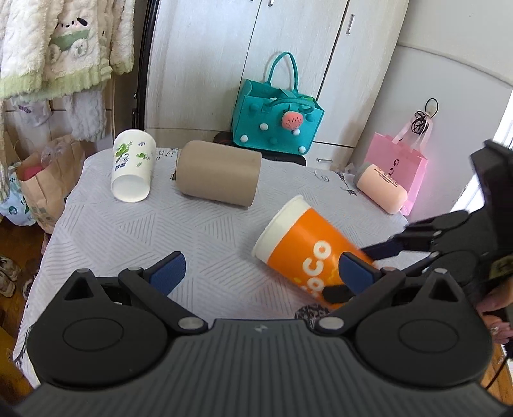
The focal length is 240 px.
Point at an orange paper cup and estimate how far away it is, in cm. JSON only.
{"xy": [300, 245], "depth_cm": 20.4}
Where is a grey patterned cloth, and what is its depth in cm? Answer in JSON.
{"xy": [104, 235], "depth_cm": 22.8}
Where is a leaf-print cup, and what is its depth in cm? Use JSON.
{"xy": [134, 147], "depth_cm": 27.2}
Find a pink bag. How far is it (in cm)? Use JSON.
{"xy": [405, 162], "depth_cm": 81.3}
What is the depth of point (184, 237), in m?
0.263
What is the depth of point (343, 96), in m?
0.975
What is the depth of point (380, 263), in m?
0.309
